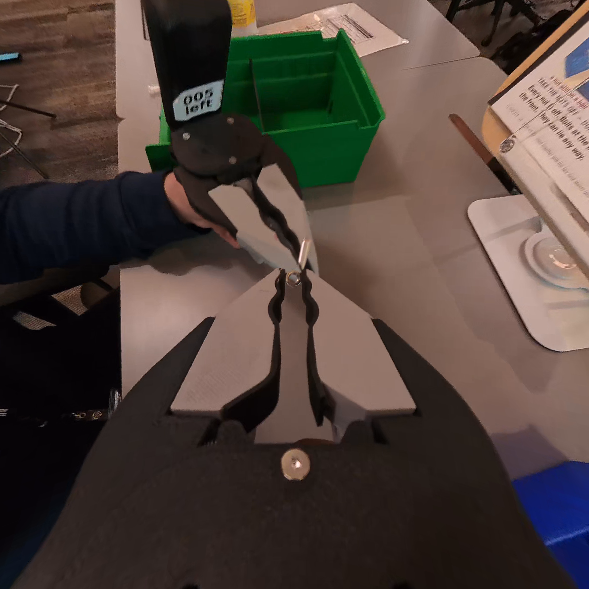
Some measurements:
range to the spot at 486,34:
192.4 cm
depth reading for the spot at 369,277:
32.6 cm
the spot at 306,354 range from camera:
28.8 cm
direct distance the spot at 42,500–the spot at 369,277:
44.8 cm
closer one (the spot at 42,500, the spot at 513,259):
The spot at 42,500
